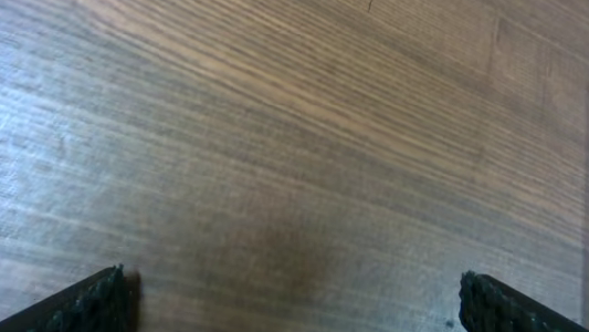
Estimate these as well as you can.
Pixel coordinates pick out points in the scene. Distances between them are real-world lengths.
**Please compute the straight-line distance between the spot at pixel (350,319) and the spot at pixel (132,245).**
7.6 cm

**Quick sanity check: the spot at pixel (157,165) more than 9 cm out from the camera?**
yes

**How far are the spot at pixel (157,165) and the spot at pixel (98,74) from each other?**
3.5 cm

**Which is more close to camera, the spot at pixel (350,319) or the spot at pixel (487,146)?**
the spot at pixel (350,319)

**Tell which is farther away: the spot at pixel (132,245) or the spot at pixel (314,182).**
the spot at pixel (314,182)

